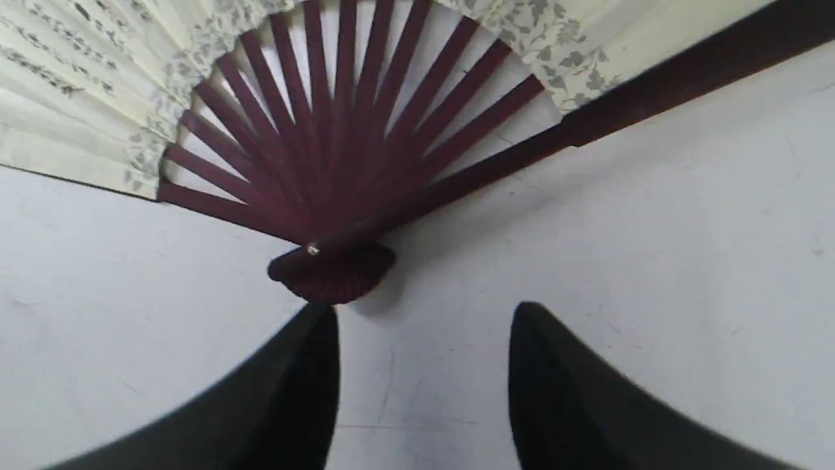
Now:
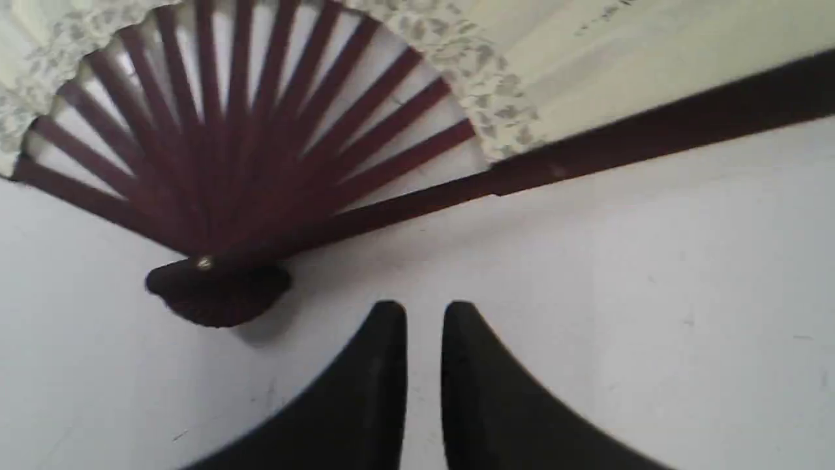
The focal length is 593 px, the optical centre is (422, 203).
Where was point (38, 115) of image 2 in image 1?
[167, 144]
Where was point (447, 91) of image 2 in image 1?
[509, 51]
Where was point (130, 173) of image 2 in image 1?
[246, 181]
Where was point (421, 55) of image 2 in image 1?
[477, 21]
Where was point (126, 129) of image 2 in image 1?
[237, 144]
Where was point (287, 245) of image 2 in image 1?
[381, 225]
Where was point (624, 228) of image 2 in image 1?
[721, 156]
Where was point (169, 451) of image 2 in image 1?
hidden
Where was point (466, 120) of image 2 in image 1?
[532, 76]
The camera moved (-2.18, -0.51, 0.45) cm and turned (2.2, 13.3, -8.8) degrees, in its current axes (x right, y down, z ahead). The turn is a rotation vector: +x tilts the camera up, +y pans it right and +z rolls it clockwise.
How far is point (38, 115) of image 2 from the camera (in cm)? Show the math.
Match in image 1: (167, 144)
Lens distortion: small
Corrected for the turn = (167, 144) rotated by (-2.2, -13.3, 8.8) degrees = (-3, 105)
Disparity in x = -3 − 38 = -41 px
Pixels from centre = -3 − 422 = -425 px
Depth = (focal length × move right − pixels from centre × move ahead) / disparity = (593 × (-2.18) − (-425) × 0.45) / (-41) = (-1292.74 − (-191.25)) / (-41) = -1101.49 / (-41) = 26.9 cm
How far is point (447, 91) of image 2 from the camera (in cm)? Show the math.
Match in image 1: (509, 51)
Lens distortion: small
Corrected for the turn = (509, 51) rotated by (-2.2, -13.3, 8.8) degrees = (391, 81)
Disparity in x = 391 − 447 = -56 px
Pixels from centre = 391 − 422 = -31 px
Depth = (focal length × move right − pixels from centre × move ahead) / disparity = (593 × (-2.18) − (-31) × 0.45) / (-56) = (-1292.74 − (-13.95)) / (-56) = -1278.79 / (-56) = 22.8 cm
